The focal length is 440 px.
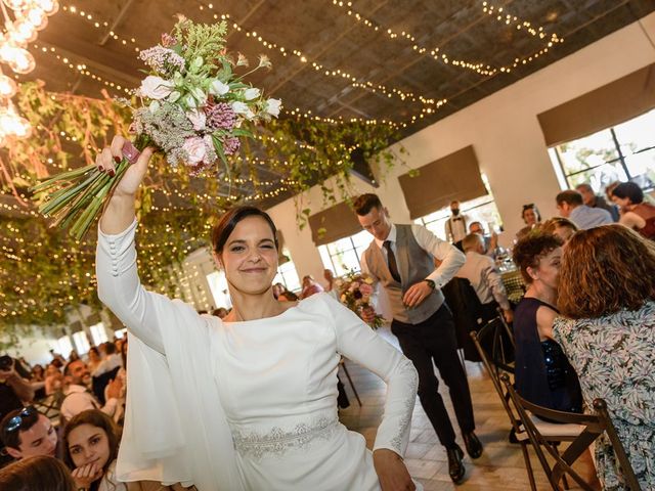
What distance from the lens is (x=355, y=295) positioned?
10.6ft

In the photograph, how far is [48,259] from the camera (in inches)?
309

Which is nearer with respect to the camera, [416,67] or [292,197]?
[416,67]

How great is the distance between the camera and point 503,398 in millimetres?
2258

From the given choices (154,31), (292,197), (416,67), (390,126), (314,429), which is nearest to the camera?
(314,429)

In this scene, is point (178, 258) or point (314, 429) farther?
point (178, 258)

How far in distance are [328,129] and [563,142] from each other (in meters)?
3.88

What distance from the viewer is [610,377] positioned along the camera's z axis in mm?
1479

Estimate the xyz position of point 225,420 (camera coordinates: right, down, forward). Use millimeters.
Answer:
(-304, 524, 1323)

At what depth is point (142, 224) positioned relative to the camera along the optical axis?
324 inches

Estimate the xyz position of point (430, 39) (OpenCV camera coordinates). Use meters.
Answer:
(1.45, -2.90, 6.23)

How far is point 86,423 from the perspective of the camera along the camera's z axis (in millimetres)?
2195

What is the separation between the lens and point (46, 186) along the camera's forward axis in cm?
131

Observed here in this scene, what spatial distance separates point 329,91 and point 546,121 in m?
3.65

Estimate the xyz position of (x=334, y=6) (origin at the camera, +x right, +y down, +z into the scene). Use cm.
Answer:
(8, -289, 536)

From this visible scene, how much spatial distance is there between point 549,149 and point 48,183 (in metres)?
7.83

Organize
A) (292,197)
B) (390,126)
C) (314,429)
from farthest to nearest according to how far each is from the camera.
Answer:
(292,197) > (390,126) > (314,429)

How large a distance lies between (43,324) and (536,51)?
22.5 meters

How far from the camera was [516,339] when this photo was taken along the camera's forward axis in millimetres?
2168

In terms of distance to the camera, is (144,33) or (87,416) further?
(144,33)

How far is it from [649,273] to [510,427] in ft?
7.47

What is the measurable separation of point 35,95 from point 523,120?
23.3ft

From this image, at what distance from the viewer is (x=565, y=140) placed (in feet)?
23.6
